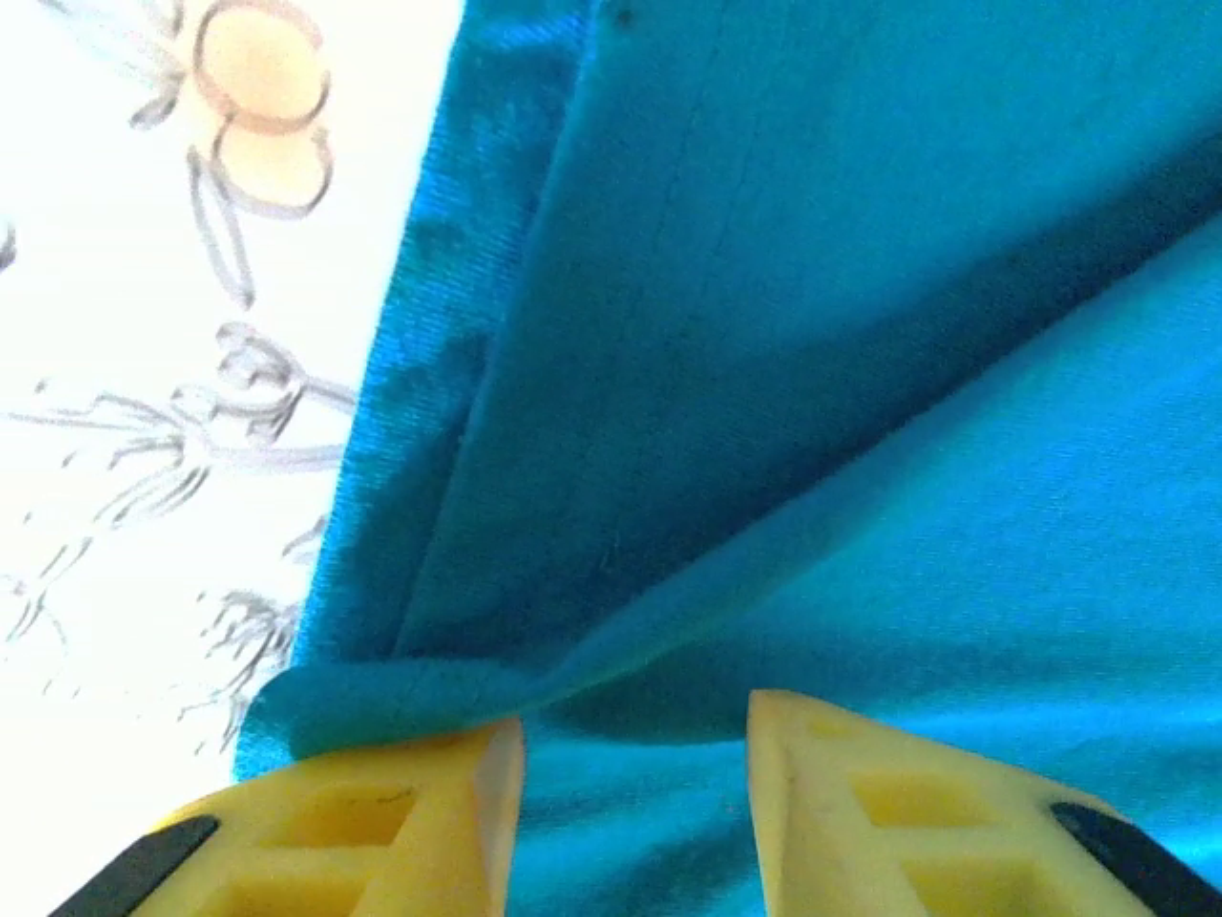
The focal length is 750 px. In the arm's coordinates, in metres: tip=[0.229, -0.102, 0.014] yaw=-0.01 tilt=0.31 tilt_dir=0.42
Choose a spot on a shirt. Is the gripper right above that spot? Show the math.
Shirt: at (802, 344)
Spot straight below the gripper: (627, 721)
Error right in the image ≈ 0.021 m
Error up in the image ≈ 0.047 m
Image right, in the arm's axes = (cos(yaw), sin(yaw)) = (cos(-0.01), sin(-0.01)) = (1.000, -0.010)
Image up, in the arm's axes = (-sin(yaw), cos(yaw)) = (0.010, 1.000)
Move = error right · image right + error up · image up = 0.021 · (1.000, -0.010) + 0.047 · (0.010, 1.000) = (0.021, 0.047) m
Goal = tip + move = (0.229, -0.102) + (0.021, 0.047) = (0.250, -0.055) m
Distance to move = √(0.021² + 0.047²) = 0.051 m
Lined up (within 0.02 m)? 0.051 ≥ 0.02, so no
